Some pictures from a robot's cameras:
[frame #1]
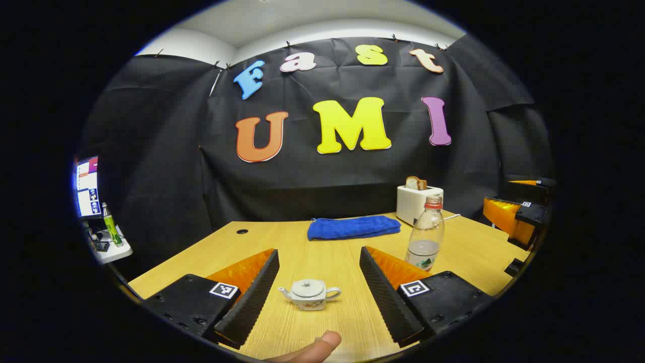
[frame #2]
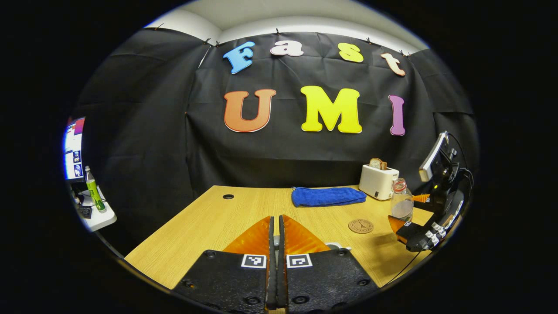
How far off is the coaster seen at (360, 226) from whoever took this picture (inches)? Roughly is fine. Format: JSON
{"estimate_in": 14}

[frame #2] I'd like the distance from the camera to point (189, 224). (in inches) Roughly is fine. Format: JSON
{"estimate_in": 13}

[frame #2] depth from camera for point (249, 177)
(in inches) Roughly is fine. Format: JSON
{"estimate_in": 29}

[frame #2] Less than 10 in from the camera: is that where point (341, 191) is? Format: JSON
{"estimate": false}

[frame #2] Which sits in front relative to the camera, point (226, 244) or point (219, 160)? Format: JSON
{"estimate": "point (226, 244)"}

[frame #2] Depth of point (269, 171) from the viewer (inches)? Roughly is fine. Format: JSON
{"estimate_in": 29}

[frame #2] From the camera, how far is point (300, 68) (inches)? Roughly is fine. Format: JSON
{"estimate_in": 26}

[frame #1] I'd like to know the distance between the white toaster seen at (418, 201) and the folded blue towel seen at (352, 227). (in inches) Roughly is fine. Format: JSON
{"estimate_in": 10}

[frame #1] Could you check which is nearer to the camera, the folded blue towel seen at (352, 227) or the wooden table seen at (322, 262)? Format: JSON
{"estimate": "wooden table"}

